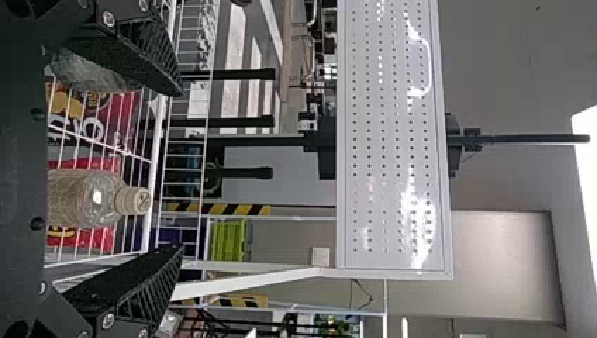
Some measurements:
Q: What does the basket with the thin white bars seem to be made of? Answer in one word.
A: Metal
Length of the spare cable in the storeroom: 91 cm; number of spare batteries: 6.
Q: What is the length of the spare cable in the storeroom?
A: 91 cm
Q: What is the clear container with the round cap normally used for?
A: Holding liquids
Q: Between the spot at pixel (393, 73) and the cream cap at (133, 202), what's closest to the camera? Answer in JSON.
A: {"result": "cream cap at (133, 202)"}
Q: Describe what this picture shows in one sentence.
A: A sideways view from a gripper with black fingers shows a capped bottle and red packaging in a white wire basket, with a white perforated panel and a cluttered room beyond.
